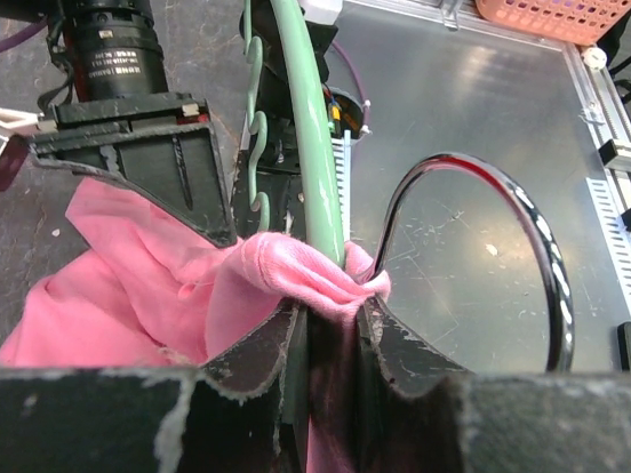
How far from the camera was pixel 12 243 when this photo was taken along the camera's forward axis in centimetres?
40.8

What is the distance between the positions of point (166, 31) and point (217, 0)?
0.100m

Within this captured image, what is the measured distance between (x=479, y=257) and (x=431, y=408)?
19.36 inches

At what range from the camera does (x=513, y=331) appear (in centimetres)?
45.8

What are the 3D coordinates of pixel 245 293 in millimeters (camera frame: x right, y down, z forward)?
(-20, 16, 131)

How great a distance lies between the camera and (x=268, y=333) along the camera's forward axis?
0.096m

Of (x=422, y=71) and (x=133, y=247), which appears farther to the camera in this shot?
(x=422, y=71)

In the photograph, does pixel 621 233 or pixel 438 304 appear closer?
pixel 438 304

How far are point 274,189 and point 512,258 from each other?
28.3 cm

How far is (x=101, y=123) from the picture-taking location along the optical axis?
0.268 meters

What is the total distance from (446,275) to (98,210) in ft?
1.133

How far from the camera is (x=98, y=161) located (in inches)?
10.23

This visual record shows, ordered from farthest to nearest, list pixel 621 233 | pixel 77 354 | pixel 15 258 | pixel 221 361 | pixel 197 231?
pixel 621 233 → pixel 15 258 → pixel 77 354 → pixel 197 231 → pixel 221 361

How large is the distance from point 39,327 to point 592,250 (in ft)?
1.917

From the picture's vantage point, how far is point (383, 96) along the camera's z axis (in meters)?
0.593

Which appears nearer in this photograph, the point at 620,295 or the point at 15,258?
the point at 15,258

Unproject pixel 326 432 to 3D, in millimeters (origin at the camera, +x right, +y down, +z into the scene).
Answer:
(3, 50, 114)

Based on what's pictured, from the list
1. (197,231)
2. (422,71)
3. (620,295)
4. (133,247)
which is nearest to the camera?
(197,231)

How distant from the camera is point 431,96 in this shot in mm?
614

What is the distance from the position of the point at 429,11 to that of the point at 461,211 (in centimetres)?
39.0

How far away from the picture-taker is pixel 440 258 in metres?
0.485

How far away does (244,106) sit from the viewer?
53.9 centimetres

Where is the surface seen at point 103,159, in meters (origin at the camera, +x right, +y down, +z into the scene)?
(-0.120, -0.044, 0.258)
